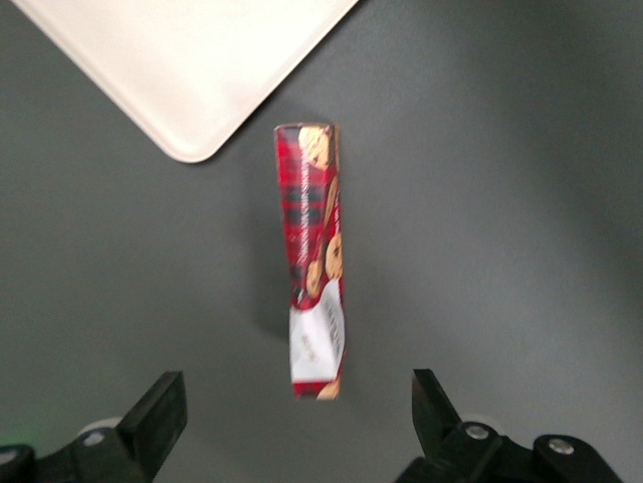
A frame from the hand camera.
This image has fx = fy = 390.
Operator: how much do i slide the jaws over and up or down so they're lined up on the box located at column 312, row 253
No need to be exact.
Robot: Right by 4mm, then up by 23mm.
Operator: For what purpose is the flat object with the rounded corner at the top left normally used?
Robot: Holding or serving items
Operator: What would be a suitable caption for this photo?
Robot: A red tartan package with pictures of biscuits rests on a dark grey surface between a robot's gripper jaws and a pale tray.
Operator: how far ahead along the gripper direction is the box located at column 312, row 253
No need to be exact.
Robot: 153mm.
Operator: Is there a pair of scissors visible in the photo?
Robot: No, there are no scissors visible in the photo.
